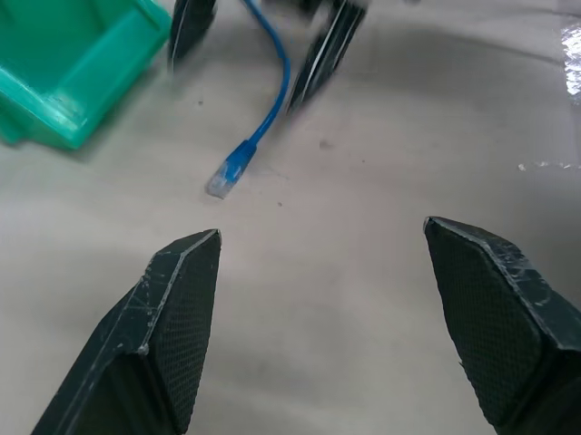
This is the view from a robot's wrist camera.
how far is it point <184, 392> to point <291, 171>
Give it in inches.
Approximately 5.7 in
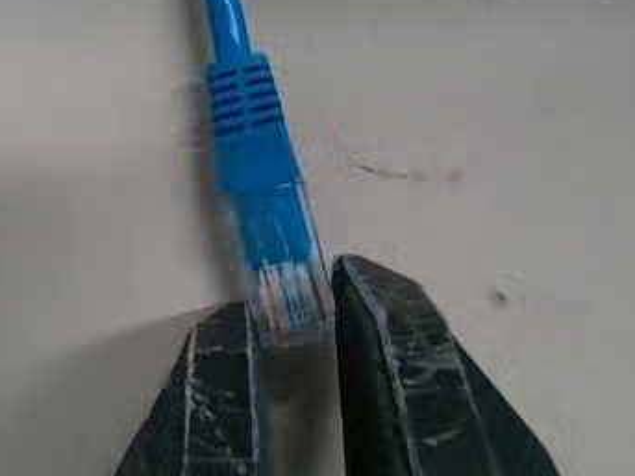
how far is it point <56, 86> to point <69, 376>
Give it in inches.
Approximately 1.7 in
